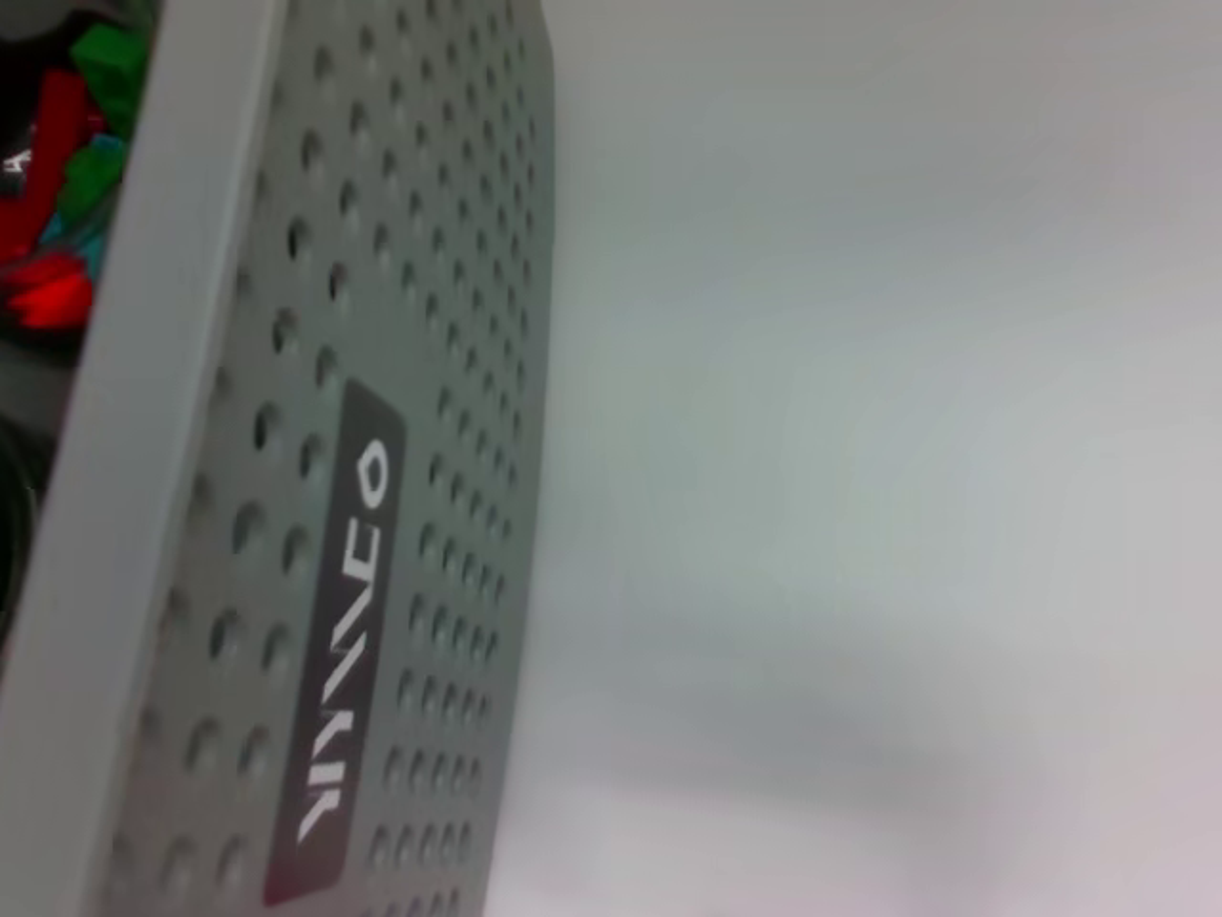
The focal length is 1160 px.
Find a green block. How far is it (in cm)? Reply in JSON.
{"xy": [96, 170], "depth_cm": 24.6}
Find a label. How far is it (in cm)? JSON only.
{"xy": [319, 788], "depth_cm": 13.2}
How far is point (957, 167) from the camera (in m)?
0.25
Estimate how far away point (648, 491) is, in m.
0.24
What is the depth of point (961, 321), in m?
0.24
